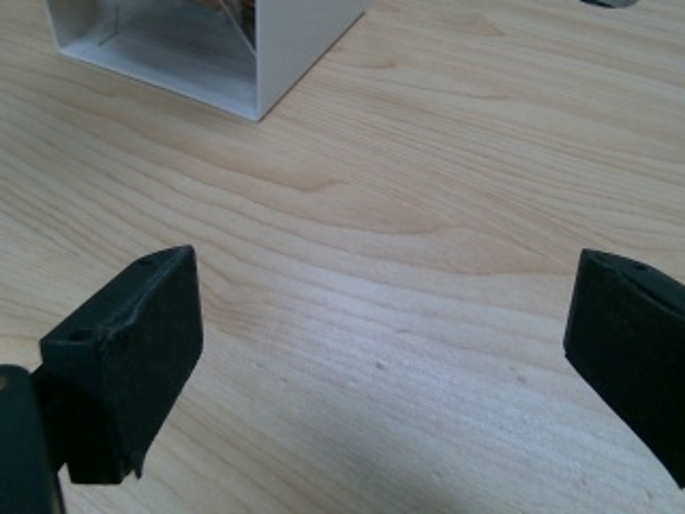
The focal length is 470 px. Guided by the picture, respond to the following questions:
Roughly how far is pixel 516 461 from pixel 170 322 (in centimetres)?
11.4

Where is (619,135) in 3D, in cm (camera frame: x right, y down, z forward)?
(13.7, -6.0, 22.8)

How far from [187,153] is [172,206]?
3.3 centimetres

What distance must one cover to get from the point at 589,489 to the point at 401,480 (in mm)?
56

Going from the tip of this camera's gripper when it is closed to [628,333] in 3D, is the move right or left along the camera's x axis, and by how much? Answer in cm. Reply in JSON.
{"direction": "right", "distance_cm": 3.9}

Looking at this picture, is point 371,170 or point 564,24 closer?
point 371,170

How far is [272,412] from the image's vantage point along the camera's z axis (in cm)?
14.9

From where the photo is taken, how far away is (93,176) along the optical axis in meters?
0.209

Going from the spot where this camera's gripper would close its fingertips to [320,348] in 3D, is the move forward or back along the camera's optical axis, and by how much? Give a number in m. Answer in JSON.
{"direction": "forward", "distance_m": 0.049}

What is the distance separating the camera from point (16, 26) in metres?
0.282

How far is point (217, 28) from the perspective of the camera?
0.277 metres

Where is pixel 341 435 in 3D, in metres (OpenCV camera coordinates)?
(0.000, 0.056, 0.145)

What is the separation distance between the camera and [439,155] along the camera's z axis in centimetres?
21.9

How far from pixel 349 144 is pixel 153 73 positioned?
0.119 meters

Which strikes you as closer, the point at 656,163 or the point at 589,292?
the point at 589,292

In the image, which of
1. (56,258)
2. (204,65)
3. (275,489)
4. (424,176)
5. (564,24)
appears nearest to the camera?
(275,489)

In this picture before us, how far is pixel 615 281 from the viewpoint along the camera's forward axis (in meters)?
0.081

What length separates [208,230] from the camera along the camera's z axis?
192mm

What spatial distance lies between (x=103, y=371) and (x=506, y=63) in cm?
26.9

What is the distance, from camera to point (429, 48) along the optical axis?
272mm

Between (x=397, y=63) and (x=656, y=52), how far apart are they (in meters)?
0.155

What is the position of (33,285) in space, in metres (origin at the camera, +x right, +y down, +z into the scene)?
(-0.117, 0.011, 0.176)

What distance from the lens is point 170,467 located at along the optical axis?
5.48 inches

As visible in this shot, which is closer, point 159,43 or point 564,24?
point 159,43

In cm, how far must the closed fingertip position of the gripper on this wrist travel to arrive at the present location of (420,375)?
5.8

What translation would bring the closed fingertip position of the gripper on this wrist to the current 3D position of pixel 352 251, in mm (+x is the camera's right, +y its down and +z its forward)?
(-5, -9, 74)

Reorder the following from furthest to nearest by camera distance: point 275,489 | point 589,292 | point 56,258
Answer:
point 56,258, point 275,489, point 589,292
